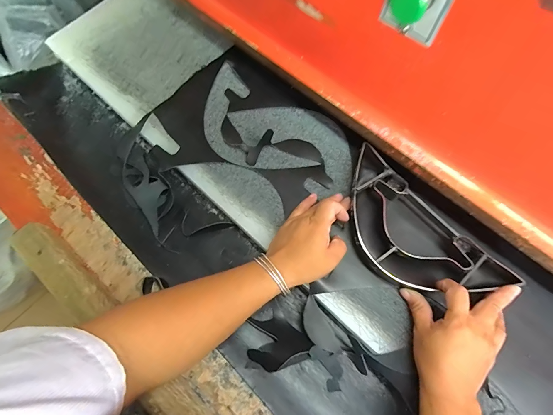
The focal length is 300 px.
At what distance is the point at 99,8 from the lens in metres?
0.59

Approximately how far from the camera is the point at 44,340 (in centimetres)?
25.4

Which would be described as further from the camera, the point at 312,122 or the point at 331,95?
the point at 312,122

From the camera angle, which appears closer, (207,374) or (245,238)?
(207,374)

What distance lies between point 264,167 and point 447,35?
0.926 feet

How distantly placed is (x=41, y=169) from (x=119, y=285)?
0.25 m

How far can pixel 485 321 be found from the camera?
340 millimetres

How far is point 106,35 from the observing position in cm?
56.4

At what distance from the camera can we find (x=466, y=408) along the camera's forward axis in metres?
0.32

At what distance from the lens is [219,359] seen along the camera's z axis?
40.1cm

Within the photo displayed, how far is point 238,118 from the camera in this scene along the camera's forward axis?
51.1cm

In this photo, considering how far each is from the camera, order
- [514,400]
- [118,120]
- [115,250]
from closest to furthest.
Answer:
[514,400]
[115,250]
[118,120]

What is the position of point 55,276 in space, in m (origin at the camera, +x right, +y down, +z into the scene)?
(-0.299, 0.093, 0.409)

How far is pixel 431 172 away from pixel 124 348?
0.40 meters

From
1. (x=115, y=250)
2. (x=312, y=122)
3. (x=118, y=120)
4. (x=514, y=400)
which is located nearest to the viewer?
(x=514, y=400)

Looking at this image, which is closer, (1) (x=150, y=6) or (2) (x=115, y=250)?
(2) (x=115, y=250)

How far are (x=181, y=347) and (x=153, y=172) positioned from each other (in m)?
0.30

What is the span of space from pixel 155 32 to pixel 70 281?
469mm

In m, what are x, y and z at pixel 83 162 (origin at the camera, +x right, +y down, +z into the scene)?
(-0.331, -0.078, 0.519)

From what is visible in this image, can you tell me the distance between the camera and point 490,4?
0.24 metres

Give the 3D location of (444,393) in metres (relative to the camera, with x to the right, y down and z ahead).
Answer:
(0.179, 0.197, 0.321)

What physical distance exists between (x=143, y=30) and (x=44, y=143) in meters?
0.28

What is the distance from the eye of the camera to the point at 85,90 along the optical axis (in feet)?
1.90
